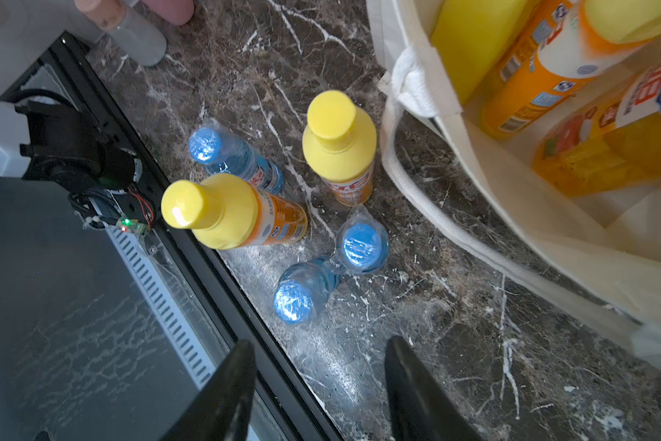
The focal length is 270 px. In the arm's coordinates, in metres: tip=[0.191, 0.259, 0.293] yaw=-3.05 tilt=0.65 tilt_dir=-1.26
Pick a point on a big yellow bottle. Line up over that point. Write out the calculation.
Big yellow bottle: pixel (234, 215)
Where the gripper would land: (354, 276)
Gap right in the picture ≈ -0.074 m
Gap up in the picture ≈ 0.055 m
Picture right, in the arm's axes = (cos(yaw), sin(yaw)) = (cos(-3.05), sin(-3.05)) = (-0.996, -0.091)
Picture up, in the arm's axes = (-sin(yaw), cos(yaw)) = (0.091, -0.996)
Move = gap right × picture right + gap up × picture up = -0.074 × (-0.996, -0.091) + 0.055 × (0.091, -0.996) = (0.079, -0.048) m
Goal = tip + move = (0.191, 0.259) + (0.079, -0.048) = (0.270, 0.211) m
Distance to move = √(0.079² + (-0.048)²) = 0.092 m
Lined up already (within 0.02 m)? 0.092 ≥ 0.02, so no
